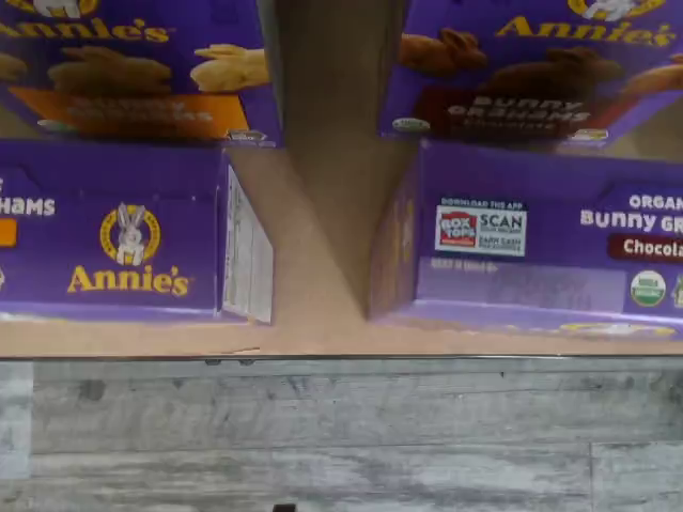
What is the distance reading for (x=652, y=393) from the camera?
0.443 metres

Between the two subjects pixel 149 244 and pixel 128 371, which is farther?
pixel 128 371

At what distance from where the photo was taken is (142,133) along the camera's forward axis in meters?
0.355

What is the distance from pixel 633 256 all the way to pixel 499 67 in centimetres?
13.6

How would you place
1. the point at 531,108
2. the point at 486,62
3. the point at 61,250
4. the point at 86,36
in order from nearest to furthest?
the point at 61,250 → the point at 86,36 → the point at 486,62 → the point at 531,108

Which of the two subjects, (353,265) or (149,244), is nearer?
(149,244)

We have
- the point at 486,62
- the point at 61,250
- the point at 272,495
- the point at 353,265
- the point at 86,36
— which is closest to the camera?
the point at 61,250

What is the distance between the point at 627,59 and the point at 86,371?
368mm

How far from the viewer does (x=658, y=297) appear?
176 millimetres

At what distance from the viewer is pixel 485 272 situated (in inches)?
6.89

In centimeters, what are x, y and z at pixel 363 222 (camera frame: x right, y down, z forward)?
(1.3, -1.9, 37.8)

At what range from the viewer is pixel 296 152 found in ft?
1.246

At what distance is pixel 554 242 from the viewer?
17.6 cm

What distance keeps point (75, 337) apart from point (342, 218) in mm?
166

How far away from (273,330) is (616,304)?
0.753ft

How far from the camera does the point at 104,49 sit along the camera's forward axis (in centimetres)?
25.7

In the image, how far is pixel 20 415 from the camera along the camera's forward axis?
427 mm

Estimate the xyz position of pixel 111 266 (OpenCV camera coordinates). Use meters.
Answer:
(-0.061, 0.003, 0.173)

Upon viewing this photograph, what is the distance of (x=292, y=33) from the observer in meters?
0.386

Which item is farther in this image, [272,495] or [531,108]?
[272,495]

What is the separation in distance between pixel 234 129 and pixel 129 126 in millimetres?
55

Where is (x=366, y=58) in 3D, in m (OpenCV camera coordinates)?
(0.015, -0.117, 0.386)

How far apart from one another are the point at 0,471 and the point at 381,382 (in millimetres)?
256
